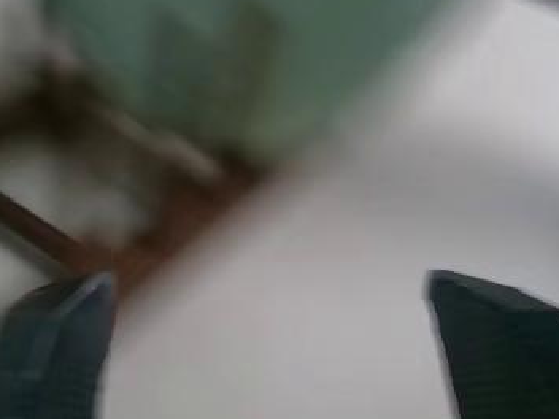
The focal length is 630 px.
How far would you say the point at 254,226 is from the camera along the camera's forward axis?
28.3cm

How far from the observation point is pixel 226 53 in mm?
229

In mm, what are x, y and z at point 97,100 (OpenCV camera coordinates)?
(-89, -53, 302)

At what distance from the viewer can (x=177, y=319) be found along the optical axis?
0.226m

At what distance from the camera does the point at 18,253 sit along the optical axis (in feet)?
0.760

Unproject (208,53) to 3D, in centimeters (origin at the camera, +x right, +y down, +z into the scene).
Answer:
(-2.6, -5.7, 23.2)

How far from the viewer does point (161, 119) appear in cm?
26.3

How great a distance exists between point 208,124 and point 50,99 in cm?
9.4

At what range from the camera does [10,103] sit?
28.6 cm

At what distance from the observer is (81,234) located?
0.242 meters

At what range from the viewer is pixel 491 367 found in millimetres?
83

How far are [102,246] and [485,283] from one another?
0.545ft

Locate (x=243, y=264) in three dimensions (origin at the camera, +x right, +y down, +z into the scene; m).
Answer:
(-0.015, 0.023, 0.261)

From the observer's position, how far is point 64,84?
0.304 metres
